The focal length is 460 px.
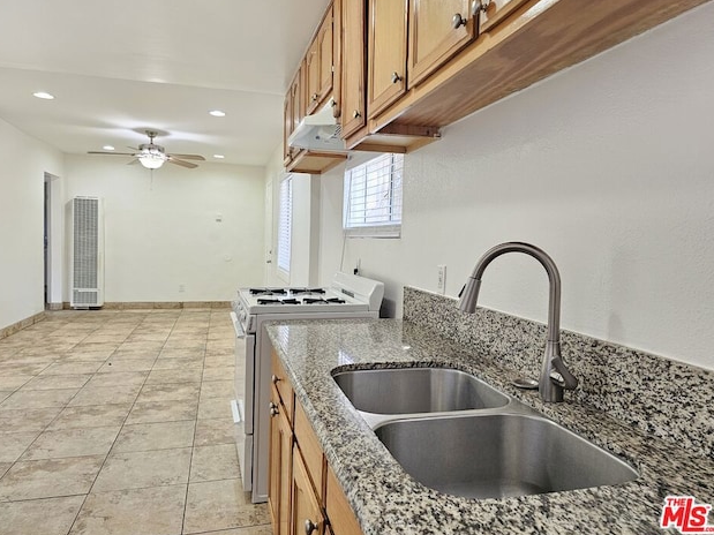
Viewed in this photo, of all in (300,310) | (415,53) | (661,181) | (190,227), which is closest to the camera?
(661,181)

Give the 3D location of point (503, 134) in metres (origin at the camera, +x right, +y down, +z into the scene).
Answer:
(0.48, -0.43, 1.49)

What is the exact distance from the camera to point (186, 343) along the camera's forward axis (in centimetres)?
531

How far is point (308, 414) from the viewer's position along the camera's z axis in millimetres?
1066

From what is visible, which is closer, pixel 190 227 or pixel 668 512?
pixel 668 512

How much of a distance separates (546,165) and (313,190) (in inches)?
109

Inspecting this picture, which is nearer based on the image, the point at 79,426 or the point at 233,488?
the point at 233,488

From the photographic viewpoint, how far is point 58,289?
705 centimetres

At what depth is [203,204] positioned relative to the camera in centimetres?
760

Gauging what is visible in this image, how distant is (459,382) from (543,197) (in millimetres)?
603

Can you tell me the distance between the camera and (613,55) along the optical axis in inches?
42.3

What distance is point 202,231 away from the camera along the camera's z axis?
7.64m

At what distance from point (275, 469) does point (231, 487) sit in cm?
71

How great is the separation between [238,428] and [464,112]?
75.9 inches

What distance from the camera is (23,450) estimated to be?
2597mm

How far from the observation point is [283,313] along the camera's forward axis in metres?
2.18

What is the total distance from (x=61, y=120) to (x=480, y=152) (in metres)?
5.09

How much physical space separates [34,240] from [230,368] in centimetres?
369

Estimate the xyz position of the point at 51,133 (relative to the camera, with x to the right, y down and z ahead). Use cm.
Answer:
(-378, -166, 562)

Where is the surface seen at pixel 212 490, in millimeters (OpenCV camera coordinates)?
(-723, 1117, 2297)

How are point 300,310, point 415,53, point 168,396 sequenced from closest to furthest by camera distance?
point 415,53 < point 300,310 < point 168,396

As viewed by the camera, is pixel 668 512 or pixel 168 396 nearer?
pixel 668 512

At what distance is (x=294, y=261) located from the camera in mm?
4675
